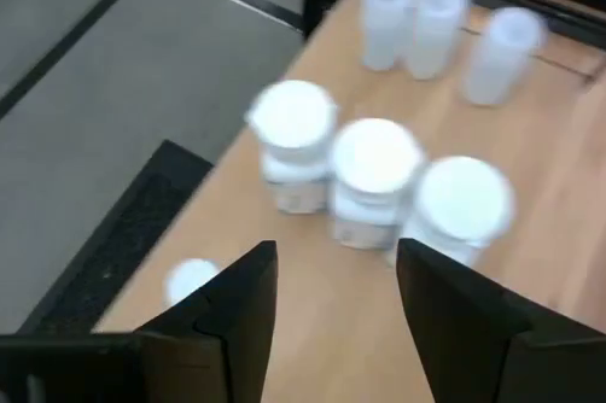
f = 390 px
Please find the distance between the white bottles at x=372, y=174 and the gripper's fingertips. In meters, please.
0.074
